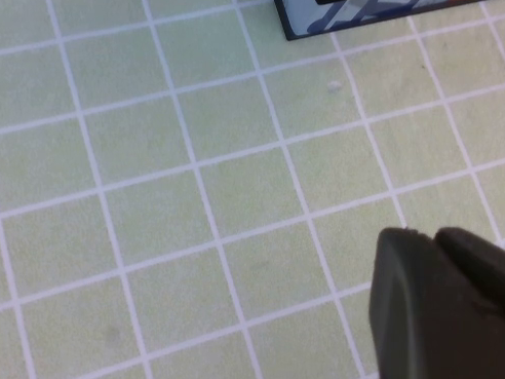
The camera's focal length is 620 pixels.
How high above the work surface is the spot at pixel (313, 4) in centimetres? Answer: around 3.2 cm
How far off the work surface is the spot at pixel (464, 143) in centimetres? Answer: around 0.0 cm
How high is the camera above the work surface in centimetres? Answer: around 29.0 cm
